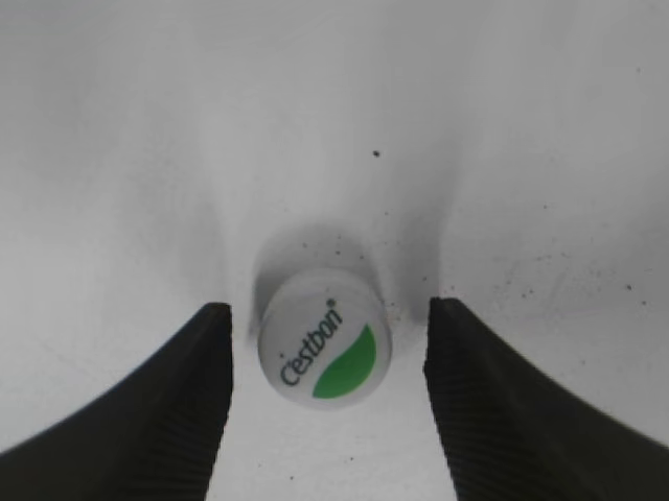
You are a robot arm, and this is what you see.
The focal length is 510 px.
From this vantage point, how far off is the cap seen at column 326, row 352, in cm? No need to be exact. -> 11
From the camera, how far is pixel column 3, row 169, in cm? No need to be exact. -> 11
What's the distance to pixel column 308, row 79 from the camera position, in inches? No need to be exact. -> 4
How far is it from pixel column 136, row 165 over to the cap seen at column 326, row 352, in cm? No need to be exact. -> 6
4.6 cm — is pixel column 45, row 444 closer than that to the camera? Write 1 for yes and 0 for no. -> 0
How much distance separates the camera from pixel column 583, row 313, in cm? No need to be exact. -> 12
